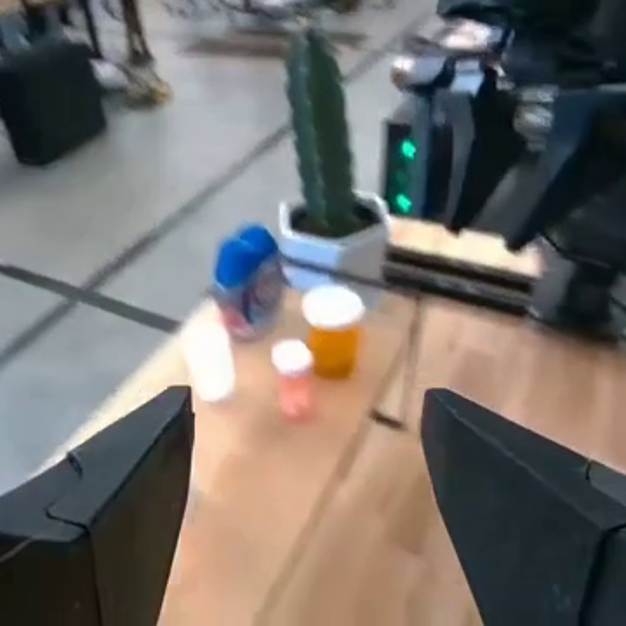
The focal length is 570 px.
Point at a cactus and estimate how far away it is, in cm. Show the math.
Pixel: (317, 94)
Opposite edges: (295, 136), (347, 128)
Size in pixels = √((347 - 295)² + (136 - 128)²) = 53 px
True size ≈ 5.8 cm
Depth = focal length × true size / size in pixels = 570 × 5.8 / 53 = 62.4 cm
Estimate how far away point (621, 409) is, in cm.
61.1
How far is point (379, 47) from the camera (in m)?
4.378
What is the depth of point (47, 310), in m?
2.175
